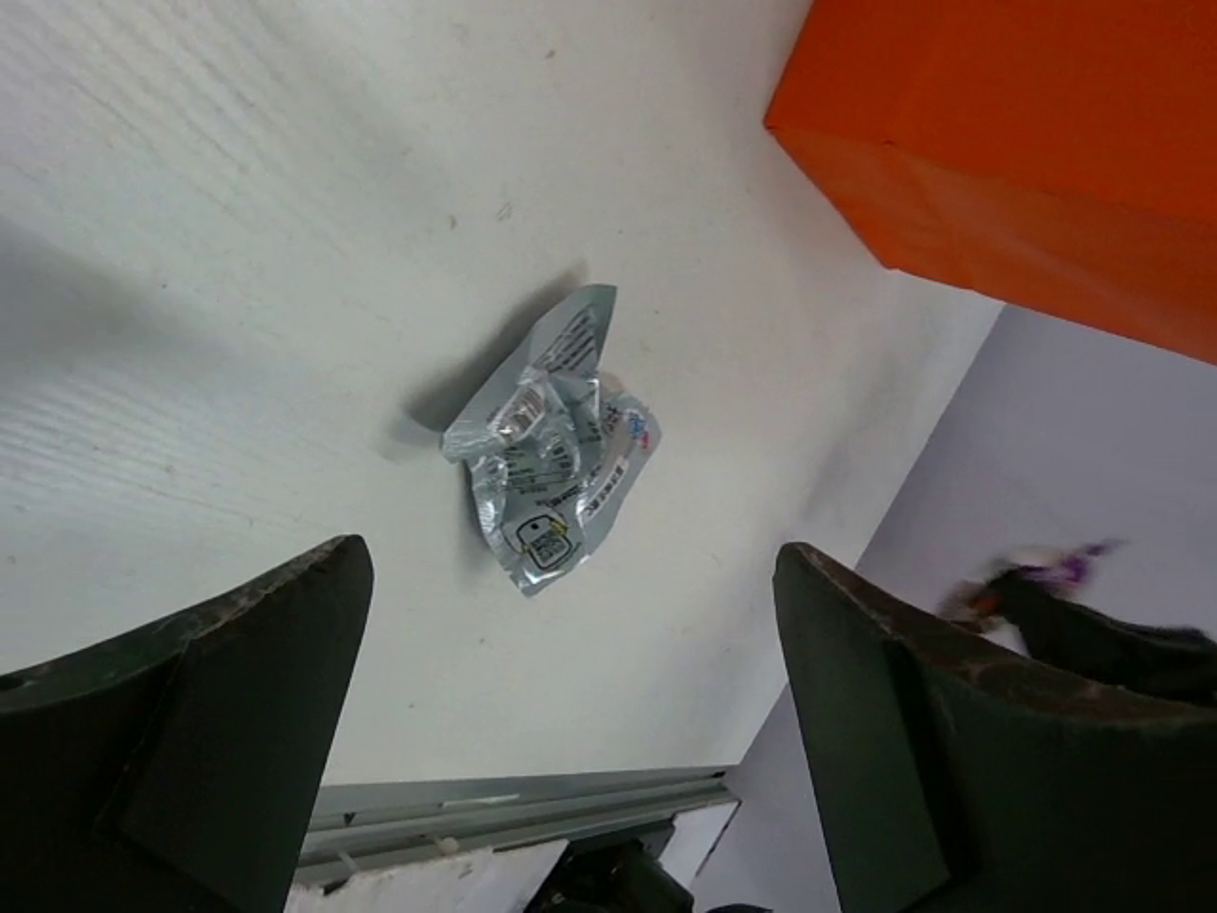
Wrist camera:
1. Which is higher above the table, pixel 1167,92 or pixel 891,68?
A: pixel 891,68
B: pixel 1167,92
B
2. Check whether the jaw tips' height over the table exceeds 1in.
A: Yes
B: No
A
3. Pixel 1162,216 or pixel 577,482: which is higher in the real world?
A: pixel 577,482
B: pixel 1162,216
B
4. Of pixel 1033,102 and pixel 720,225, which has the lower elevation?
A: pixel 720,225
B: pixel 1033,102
A
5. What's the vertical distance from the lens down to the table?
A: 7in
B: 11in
A
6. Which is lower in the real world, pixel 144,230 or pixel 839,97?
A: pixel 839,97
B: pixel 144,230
B
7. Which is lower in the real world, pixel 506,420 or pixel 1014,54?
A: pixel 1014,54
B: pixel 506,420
B
